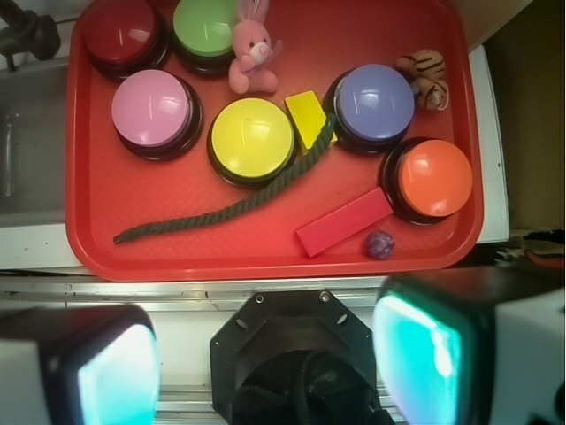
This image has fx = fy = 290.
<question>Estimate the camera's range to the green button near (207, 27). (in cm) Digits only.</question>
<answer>26.0</answer>
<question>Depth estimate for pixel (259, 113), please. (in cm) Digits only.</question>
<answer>25.7</answer>
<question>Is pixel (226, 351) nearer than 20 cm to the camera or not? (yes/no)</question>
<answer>no</answer>
